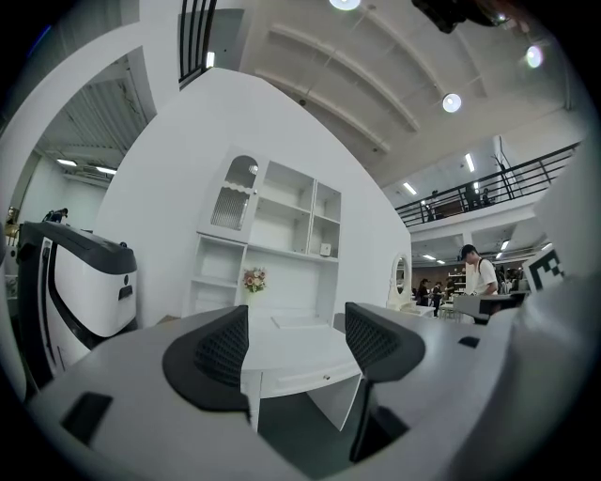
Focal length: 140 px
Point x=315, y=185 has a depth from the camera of 1.09 meters.
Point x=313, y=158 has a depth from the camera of 1.46 meters.
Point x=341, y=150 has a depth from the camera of 1.75 meters.
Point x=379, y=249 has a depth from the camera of 1.75 meters.
